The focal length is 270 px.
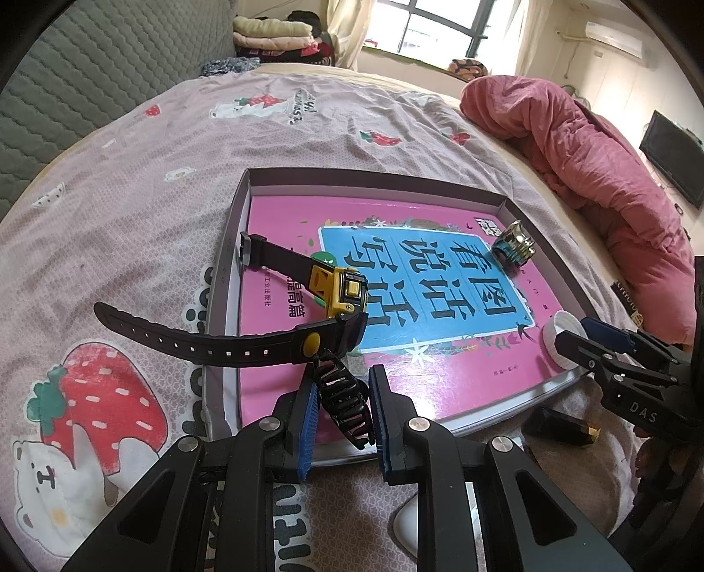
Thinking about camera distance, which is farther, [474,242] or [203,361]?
[474,242]

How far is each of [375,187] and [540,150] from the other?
0.731 meters

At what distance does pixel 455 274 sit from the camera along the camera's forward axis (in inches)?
8.20

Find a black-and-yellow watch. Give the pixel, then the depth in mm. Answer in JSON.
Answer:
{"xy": [343, 295], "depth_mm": 121}

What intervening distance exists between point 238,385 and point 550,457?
0.709 feet

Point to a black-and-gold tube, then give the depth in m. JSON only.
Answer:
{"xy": [563, 424], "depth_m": 0.134}

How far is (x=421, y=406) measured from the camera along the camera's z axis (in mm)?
137

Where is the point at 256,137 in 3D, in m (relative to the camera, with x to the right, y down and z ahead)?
(-0.127, -0.229, 0.313)

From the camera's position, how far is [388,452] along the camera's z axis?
7.0 cm

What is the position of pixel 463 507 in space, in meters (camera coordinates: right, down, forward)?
(0.026, 0.046, 0.044)

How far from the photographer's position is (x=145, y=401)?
0.106 metres

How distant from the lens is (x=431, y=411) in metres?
0.136

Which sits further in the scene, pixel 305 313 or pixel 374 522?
pixel 305 313

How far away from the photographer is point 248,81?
527 mm

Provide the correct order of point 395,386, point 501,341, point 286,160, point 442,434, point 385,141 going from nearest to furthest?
1. point 442,434
2. point 395,386
3. point 501,341
4. point 286,160
5. point 385,141

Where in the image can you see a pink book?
(396, 378)

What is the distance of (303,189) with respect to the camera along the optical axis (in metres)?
0.235

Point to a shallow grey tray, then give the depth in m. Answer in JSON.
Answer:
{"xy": [237, 229], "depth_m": 0.177}

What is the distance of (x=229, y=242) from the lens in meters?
0.157

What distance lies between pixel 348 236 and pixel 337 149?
18.8cm

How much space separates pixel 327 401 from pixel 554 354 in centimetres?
18.3
